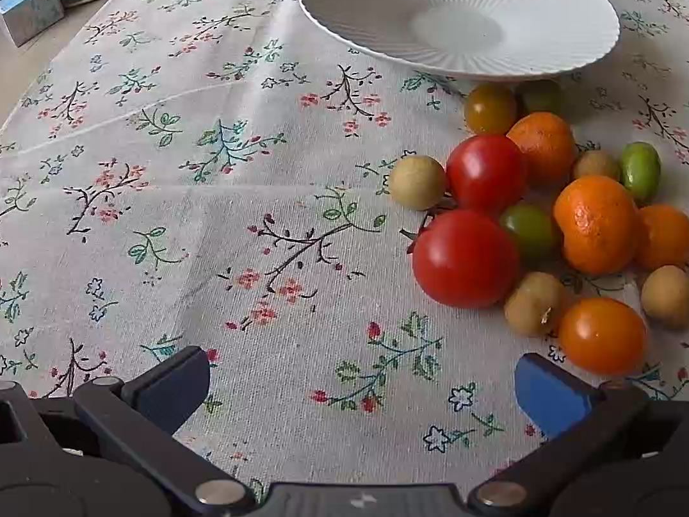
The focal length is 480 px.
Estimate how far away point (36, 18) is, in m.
1.019
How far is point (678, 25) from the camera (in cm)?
33.4
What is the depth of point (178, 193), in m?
0.228
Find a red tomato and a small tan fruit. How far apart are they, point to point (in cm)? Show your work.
Red tomato: pixel (463, 258), depth ≈ 17.0 cm
Small tan fruit: pixel (417, 183), depth ≈ 20.4 cm
Gap across the image ≈ 3.4 cm
Depth gap = 20.4 - 17.0 = 3.4 cm
Straight-line distance = √(gap across the image² + depth gap²) = √(3.4² + 3.4²) = 4.8 cm
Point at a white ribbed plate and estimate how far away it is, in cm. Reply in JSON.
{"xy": [445, 4], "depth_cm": 31.7}
